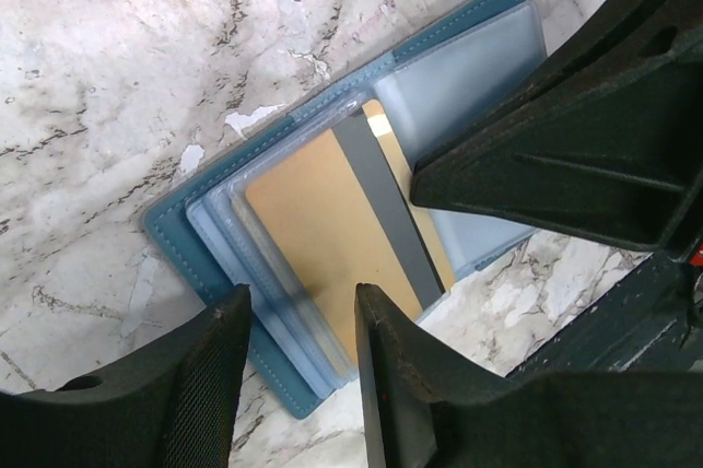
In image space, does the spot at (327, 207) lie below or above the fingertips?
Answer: In the image, the spot at (327, 207) is above the fingertips.
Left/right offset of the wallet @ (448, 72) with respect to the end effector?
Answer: Taken left-right from the claw, the wallet @ (448, 72) is located 5.2 centimetres right.
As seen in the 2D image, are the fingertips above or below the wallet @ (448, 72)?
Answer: The fingertips appear below the wallet @ (448, 72) in the 2D image.
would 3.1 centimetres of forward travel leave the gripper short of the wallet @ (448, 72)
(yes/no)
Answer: Yes.
